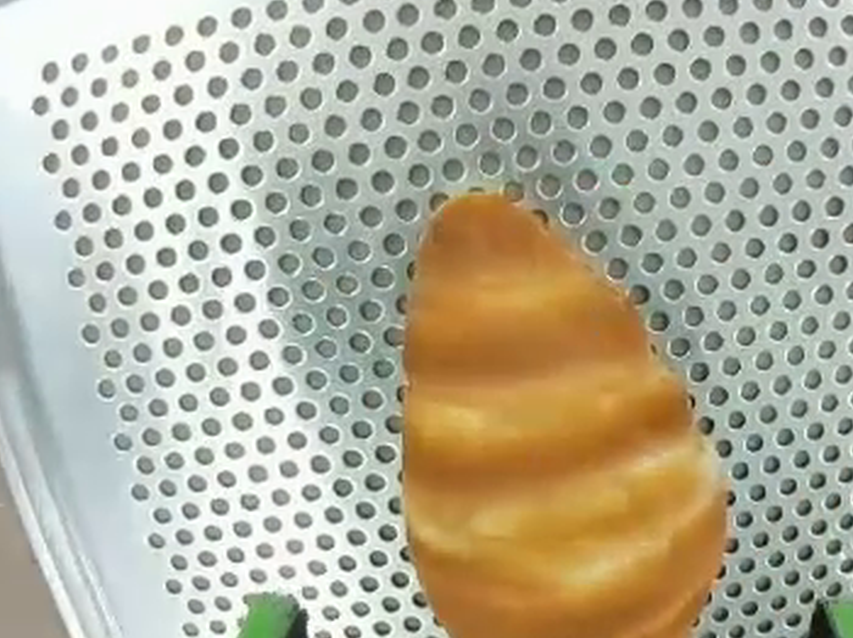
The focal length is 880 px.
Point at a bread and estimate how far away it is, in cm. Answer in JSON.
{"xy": [564, 485], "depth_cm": 16.5}
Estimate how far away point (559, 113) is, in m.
0.185
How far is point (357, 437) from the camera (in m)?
0.204
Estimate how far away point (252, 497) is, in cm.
20.7
